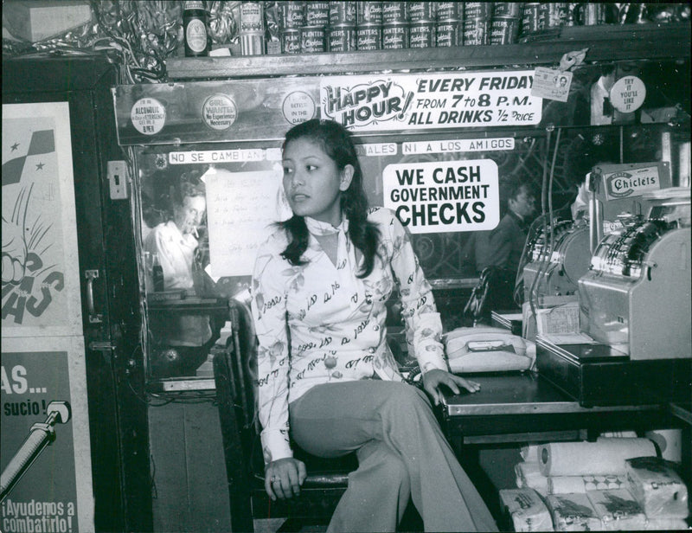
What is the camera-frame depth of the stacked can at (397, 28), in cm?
283.8
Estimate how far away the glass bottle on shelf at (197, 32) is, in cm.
282.2
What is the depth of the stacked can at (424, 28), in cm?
284.4
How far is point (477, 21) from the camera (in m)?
2.828
